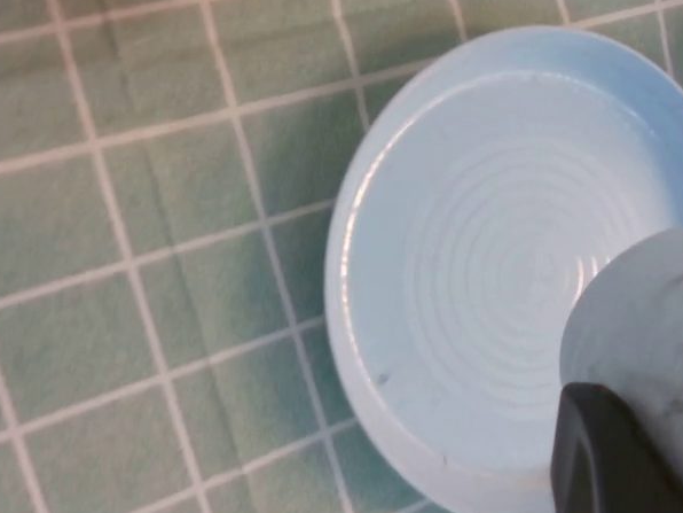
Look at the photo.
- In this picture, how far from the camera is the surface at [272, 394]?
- Roughly 262 millimetres.
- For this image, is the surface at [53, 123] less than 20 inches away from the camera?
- Yes.
